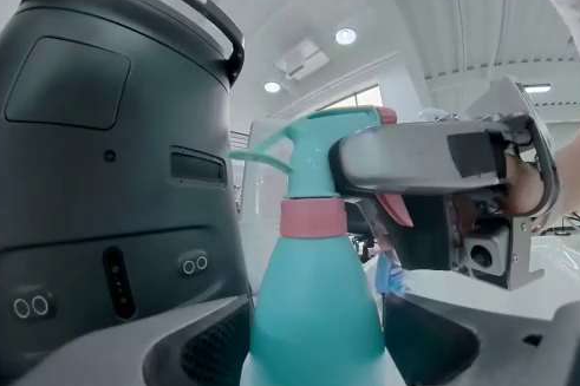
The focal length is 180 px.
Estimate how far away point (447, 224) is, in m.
0.106
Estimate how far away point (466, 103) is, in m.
2.439
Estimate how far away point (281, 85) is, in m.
5.191
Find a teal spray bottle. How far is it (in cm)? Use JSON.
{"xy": [317, 348], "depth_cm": 6.0}
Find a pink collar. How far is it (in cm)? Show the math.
Pixel: (314, 217)
Edge pixels: (280, 217), (346, 217)
Size in the image = 346 - 280 = 66 px
Actual size ≈ 2.8 cm
Depth = focal length * actual size / size in the image = 180 * 2.8 / 66 = 7.6 cm
